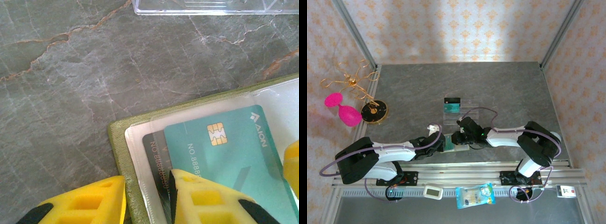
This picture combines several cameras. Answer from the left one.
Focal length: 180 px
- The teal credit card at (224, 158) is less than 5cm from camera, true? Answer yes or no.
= No
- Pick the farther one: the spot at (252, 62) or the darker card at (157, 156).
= spot at (252, 62)
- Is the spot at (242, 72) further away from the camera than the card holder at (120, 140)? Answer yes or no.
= Yes
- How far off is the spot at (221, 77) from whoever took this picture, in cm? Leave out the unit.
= 11.9
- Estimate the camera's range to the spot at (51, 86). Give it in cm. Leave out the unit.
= 9.5
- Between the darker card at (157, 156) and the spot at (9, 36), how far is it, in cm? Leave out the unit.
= 10.0
